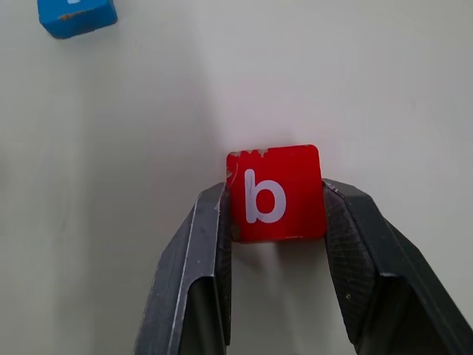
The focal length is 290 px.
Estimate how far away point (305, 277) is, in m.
0.097
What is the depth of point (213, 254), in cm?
6.5
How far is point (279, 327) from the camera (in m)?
0.092
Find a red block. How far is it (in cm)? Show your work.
Location: (273, 183)
Opposite edges: (271, 149), (280, 239)
Span in the image = √((280 − 271)² + (239 − 149)²) = 90 px
Physical span ≈ 3.0 cm
Depth = focal length × physical span / span in the image = 290 × 3.0 / 90 = 9.7 cm
